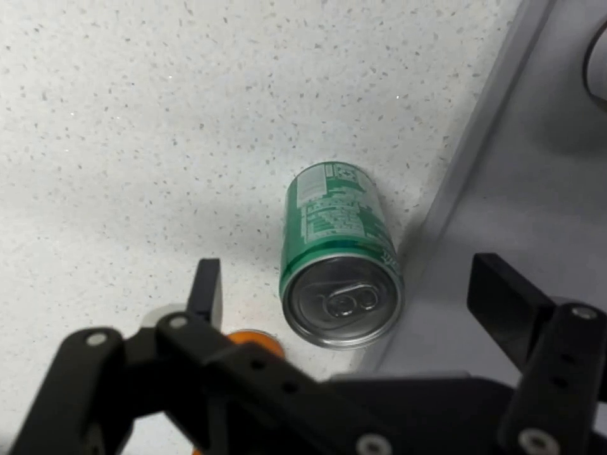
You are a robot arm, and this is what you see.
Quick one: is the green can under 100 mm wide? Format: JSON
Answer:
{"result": true}
